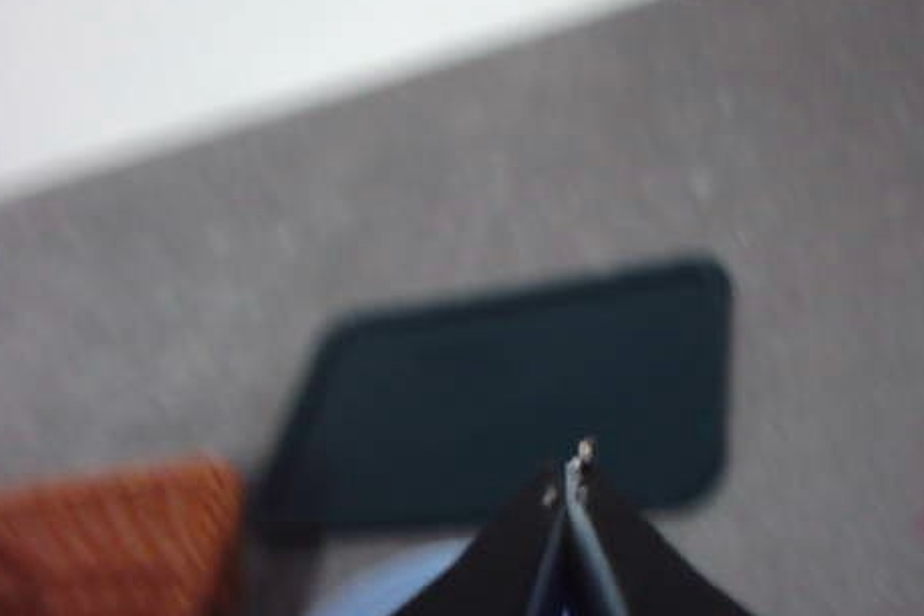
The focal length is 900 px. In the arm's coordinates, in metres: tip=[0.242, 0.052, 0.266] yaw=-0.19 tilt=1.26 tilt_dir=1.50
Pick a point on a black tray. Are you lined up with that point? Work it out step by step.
Black tray: at (514, 383)
Spot straight below the gripper: below the image
Gap right in the image ≈ -0.112 m
Gap up in the image ≈ 0.278 m
Image right, in the arm's axes = (cos(yaw), sin(yaw)) = (cos(-0.19), sin(-0.19)) = (0.982, -0.189)
Image up, in the arm's axes = (-sin(yaw), cos(yaw)) = (0.189, 0.982)
Move = gap right · image right + gap up · image up = -0.112 · (0.982, -0.189) + 0.278 · (0.189, 0.982) = (-0.057, 0.294) m
Goal = tip + move = (0.242, 0.052) + (-0.057, 0.294) = (0.185, 0.346) m
Length of the move = √((-0.057)² + 0.294²) = 0.299 m
Lined up (within 0.02 m)? 0.299 ≥ 0.02, so no
